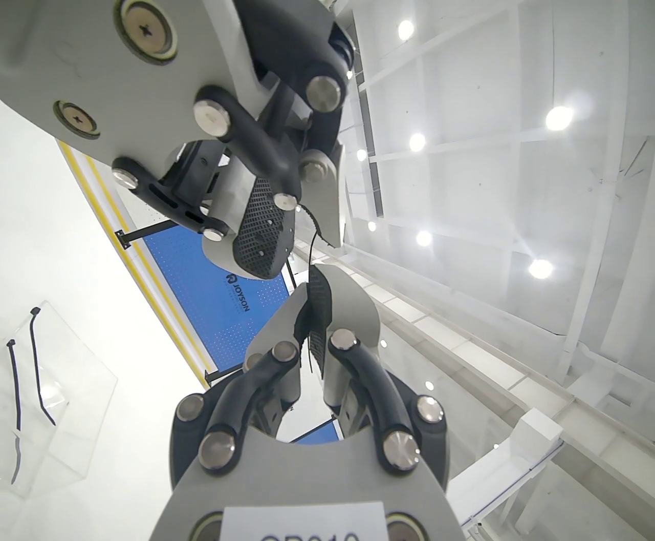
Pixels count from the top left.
Input: what is distance of the spot at [81, 252] to the camera
[A] 1ft
[B] 4ft
[C] 2ft
Output: A
Input: Need the farther of the spot at [443, 450] and the spot at [273, 263] from the camera.
[A] the spot at [443, 450]
[B] the spot at [273, 263]
Output: B
Input: How far away does the spot at [525, 241] sit from the point where this was shot?
[A] 11ft
[B] 7ft
Output: A
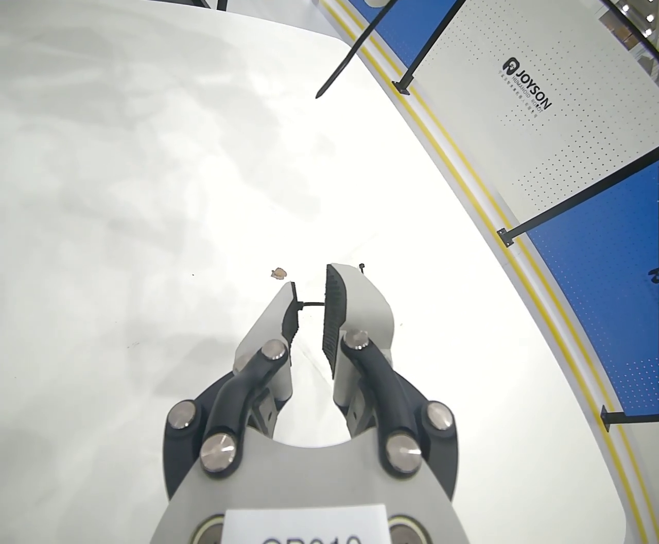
Input: what is distance of the spot at [577, 268] to the camera
[A] 9ft
[B] 5ft
[C] 3ft
Output: B
Input: Need the farther of the spot at [253, 7] and the spot at [101, 271] from the camera.
[A] the spot at [101, 271]
[B] the spot at [253, 7]
Output: B
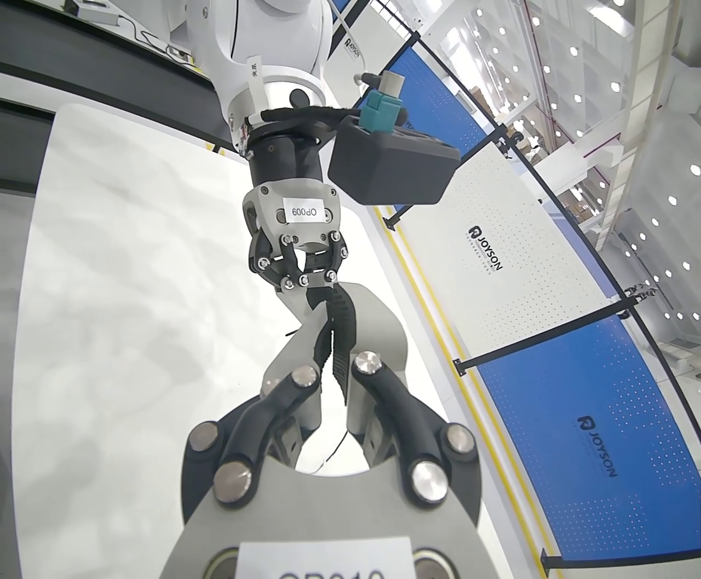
Input: what is distance of the blue panels at pixel [548, 384] to the camera
[A] 6ft
[B] 10ft
Output: A
Input: Need the farther of the white sticker at pixel [304, 212] and the spot at [536, 58] from the camera.
[A] the white sticker at pixel [304, 212]
[B] the spot at [536, 58]
Output: B
